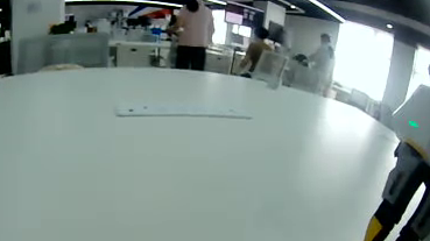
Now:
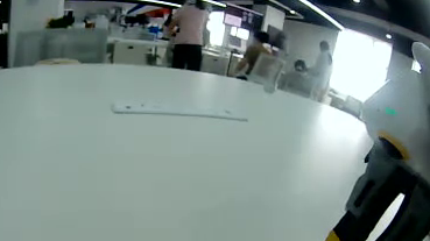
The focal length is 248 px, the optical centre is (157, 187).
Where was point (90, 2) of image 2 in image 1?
[91, 6]
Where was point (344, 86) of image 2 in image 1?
[348, 80]
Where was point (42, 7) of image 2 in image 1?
[43, 13]
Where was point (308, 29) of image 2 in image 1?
[308, 23]
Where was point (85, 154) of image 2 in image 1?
[90, 157]
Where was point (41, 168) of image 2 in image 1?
[47, 173]
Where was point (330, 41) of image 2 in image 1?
[331, 34]
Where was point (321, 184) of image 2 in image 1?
[327, 179]
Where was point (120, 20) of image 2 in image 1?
[122, 22]
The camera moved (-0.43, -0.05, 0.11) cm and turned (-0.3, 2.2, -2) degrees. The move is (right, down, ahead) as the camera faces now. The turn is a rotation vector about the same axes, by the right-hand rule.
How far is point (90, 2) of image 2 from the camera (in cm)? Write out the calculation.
In image 1: (91, 6)
Lens distortion: too large to triangulate
Estimated depth ≈ 455.8 cm
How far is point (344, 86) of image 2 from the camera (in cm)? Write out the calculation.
In image 1: (348, 80)
Lens distortion: too large to triangulate
Estimated depth ≈ 374.9 cm
